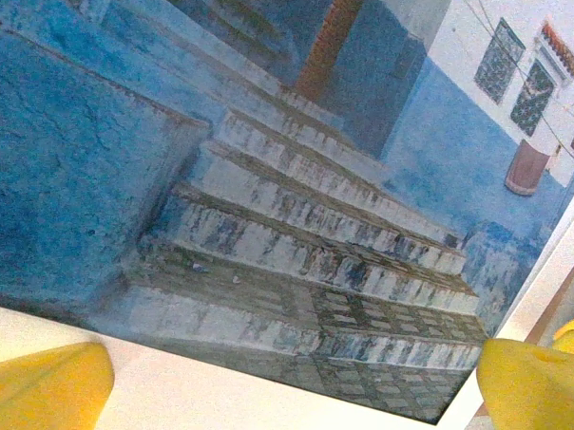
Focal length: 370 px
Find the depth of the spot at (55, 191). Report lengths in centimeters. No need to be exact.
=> 8 cm
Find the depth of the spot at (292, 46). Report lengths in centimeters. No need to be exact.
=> 9 cm
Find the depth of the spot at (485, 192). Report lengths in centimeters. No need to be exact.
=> 14 cm
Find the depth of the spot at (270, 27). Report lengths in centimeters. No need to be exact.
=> 9 cm
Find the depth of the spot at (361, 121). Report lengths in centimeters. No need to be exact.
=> 10 cm
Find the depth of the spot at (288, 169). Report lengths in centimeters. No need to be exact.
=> 10 cm
